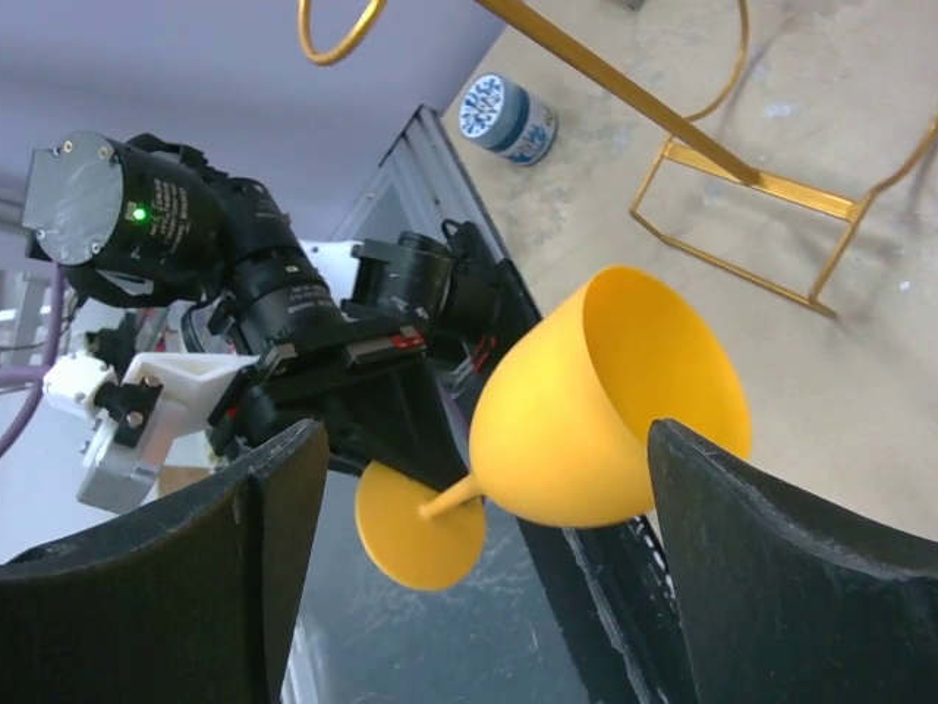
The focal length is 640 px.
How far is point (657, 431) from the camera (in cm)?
14.1
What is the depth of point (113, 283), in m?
0.297
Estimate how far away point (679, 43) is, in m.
0.514
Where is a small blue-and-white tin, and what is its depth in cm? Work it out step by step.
Location: (506, 118)
Edge pixels: (463, 97), (553, 142)
Span in pixels = sqrt((553 - 463)^2 + (142 - 97)^2) = 101 px
Real span ≈ 9.2 cm
Depth = focal length * real span / span in pixels = 640 * 9.2 / 101 = 58.3 cm
